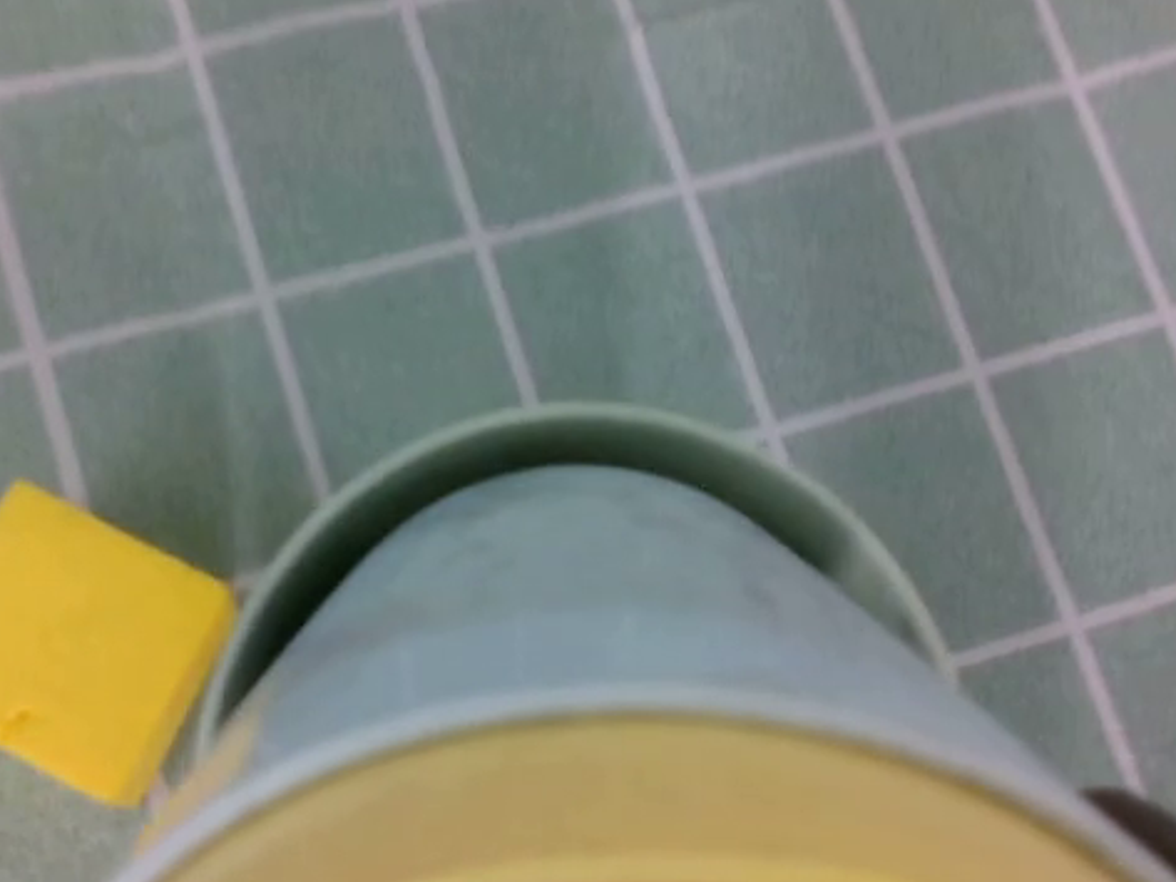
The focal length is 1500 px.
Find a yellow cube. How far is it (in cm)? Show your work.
Position in the image: (70, 642)
Opposite edges: (13, 752), (126, 534)
Apparent span = sqrt((126 - 13)**2 + (752 - 534)**2) = 246 px
True span ~ 3.6 cm
Depth = focal length * true span / apparent span = 1500 * 3.6 / 246 = 22.0 cm
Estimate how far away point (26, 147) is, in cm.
28.4
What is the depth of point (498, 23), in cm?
30.0
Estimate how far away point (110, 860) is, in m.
0.259
